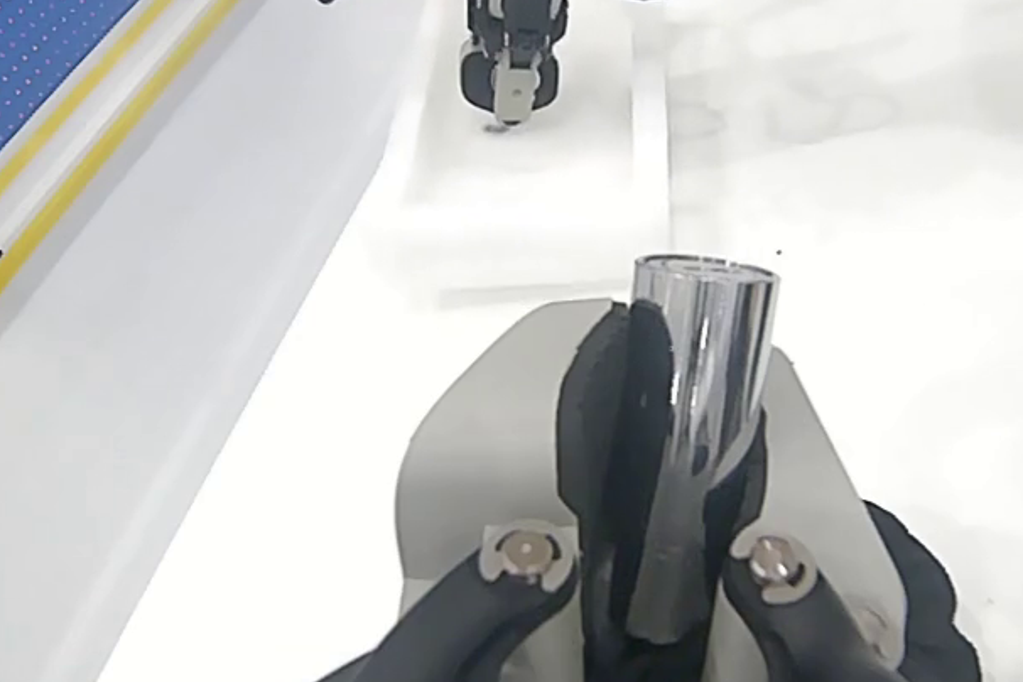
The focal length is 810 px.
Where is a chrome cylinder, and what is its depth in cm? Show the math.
Location: (701, 319)
Edges: (666, 642), (708, 259)
Size in pixels = sqrt((708 - 666)**2 + (642 - 259)**2) = 385 px
Real size ~ 5.2 cm
Distance = focal length * real size / size in pixels = 810 * 5.2 / 385 = 10.9 cm
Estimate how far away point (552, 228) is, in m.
0.428
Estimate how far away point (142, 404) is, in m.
1.440
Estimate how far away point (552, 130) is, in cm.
51.5
